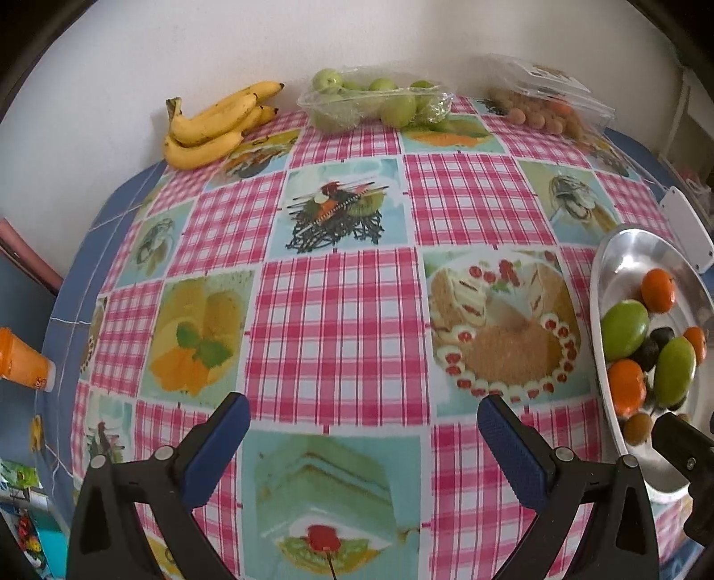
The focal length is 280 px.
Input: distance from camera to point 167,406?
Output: Roughly 0.172 meters.
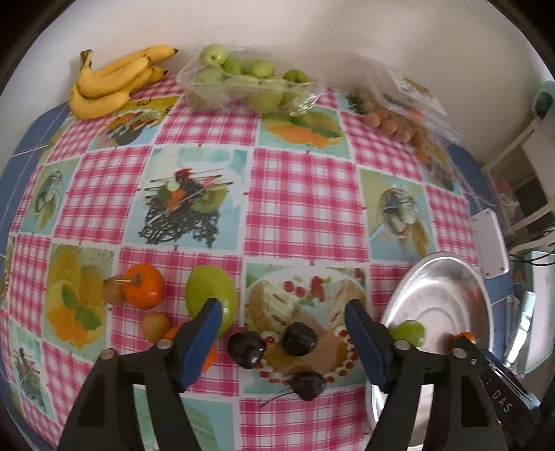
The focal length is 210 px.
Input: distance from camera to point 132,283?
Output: Roughly 0.128 meters.
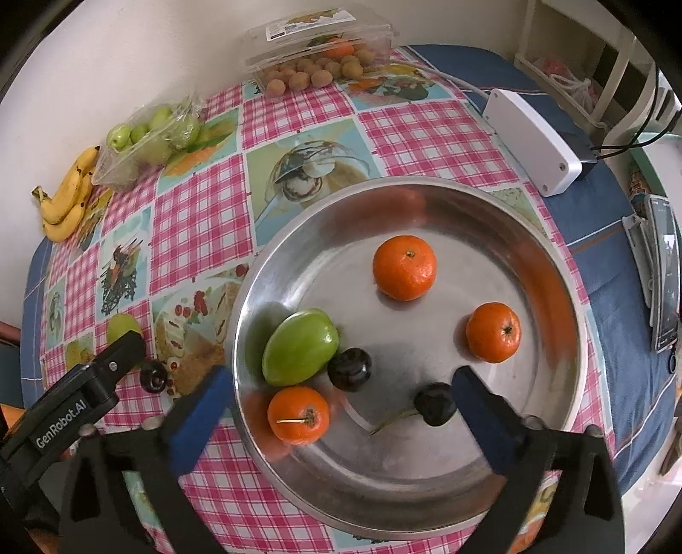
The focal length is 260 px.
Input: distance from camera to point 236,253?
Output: Roughly 0.201 meters.
